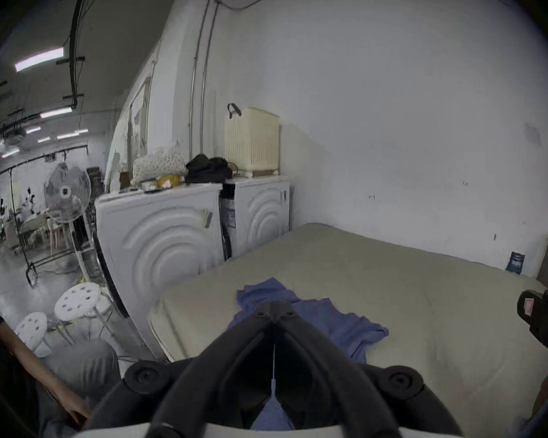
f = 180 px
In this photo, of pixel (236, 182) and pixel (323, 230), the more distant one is pixel (323, 230).
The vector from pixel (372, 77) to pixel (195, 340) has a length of 165 cm.
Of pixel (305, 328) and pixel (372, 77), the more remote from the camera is pixel (372, 77).
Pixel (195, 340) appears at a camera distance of 40 cm.
